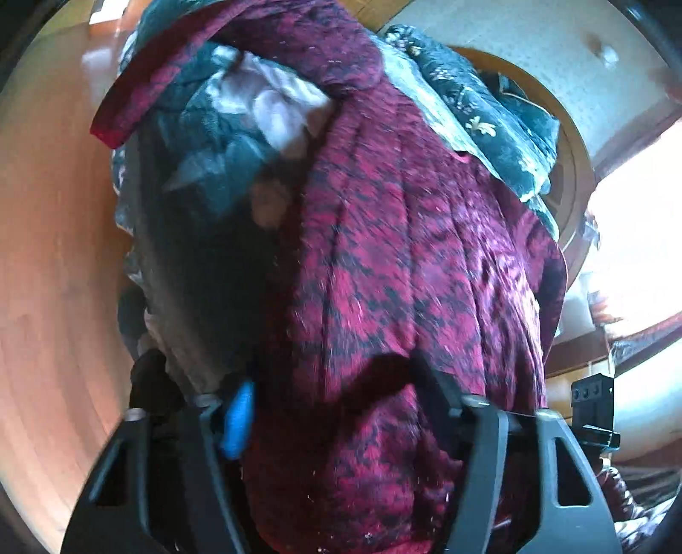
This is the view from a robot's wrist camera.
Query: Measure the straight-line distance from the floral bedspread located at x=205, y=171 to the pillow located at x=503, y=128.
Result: Roughly 118.1 cm
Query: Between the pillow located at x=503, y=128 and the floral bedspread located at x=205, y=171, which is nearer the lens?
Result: The floral bedspread
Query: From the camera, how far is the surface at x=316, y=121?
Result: Roughly 19.5 cm
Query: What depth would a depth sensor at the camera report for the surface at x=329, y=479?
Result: Roughly 7.4 cm
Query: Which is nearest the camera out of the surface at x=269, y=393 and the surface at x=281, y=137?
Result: The surface at x=269, y=393
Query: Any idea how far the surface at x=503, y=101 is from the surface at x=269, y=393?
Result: Roughly 173.4 cm
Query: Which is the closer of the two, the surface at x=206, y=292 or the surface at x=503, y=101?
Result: The surface at x=206, y=292
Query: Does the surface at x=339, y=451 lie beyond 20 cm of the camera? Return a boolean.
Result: False
